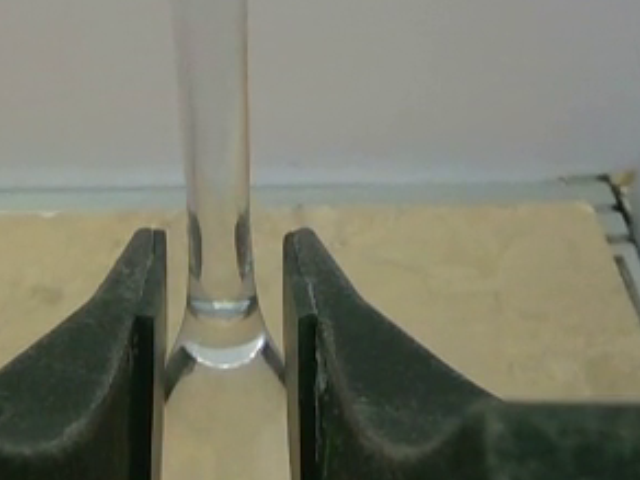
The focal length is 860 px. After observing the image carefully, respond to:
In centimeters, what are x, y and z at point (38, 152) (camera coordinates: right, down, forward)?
(-20.7, -6.4, 61.4)

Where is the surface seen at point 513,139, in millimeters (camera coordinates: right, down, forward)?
(145, -77, 662)

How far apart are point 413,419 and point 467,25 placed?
1.718 ft

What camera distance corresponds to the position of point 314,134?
632mm

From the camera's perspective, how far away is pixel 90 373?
0.086 metres

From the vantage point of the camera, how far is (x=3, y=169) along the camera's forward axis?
2.049 feet

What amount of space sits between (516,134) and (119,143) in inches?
11.64

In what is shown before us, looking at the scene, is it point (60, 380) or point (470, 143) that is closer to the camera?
point (60, 380)

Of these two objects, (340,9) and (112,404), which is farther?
(340,9)

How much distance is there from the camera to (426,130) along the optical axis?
0.642 m

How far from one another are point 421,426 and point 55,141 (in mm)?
581

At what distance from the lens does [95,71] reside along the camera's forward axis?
559 millimetres

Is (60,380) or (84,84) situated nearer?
(60,380)

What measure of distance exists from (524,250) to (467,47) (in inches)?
6.18

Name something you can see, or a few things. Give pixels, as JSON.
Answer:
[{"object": "wine glass", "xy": [213, 58]}]

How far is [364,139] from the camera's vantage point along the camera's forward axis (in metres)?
0.643

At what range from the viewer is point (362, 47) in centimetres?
56.9

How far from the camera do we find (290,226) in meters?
0.633
